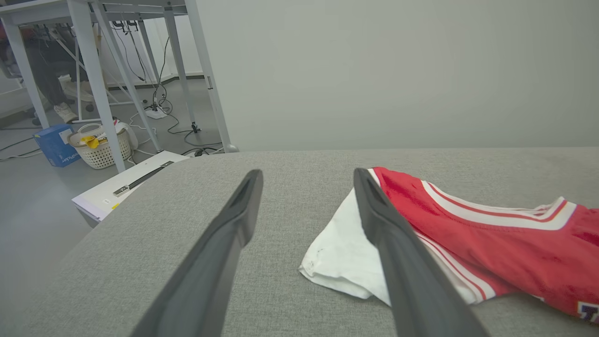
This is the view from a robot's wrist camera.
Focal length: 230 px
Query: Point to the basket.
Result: (101, 147)
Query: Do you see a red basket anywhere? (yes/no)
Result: No
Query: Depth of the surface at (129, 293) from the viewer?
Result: 0.196 meters
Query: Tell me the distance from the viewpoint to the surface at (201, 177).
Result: 0.349 meters
